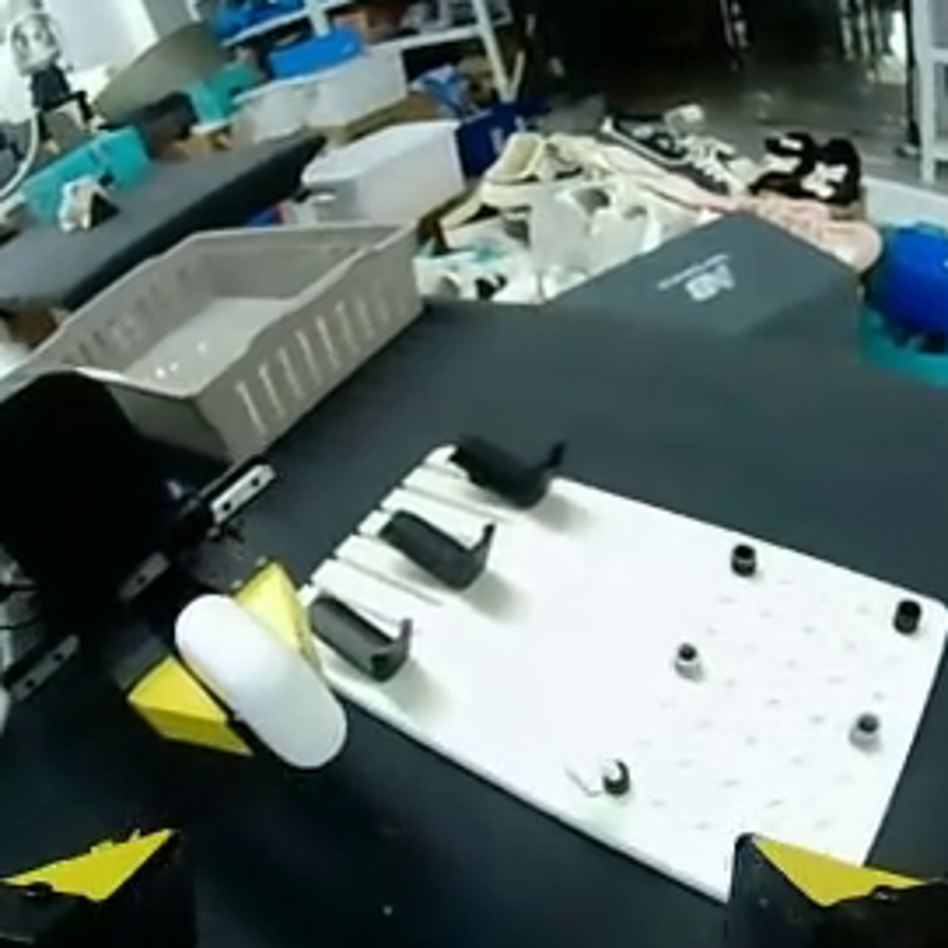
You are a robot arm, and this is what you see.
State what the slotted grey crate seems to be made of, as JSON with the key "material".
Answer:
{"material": "plastic"}
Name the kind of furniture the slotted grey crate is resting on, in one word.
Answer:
Table
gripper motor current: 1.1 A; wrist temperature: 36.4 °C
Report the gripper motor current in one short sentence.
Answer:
The gripper motor current is 1.1 A.
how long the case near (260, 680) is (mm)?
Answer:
Measured end to end, the case near (260, 680) is approximately 58 mm.
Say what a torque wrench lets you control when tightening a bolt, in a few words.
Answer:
How much torque is applied
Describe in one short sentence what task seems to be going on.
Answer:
A robot gripper with yellow fingers is holding a white rounded object near a flat white panel, apparently to move or place it.
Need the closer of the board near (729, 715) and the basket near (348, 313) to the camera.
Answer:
Of the basket near (348, 313) and the board near (729, 715), the one nearer the lens is the board.
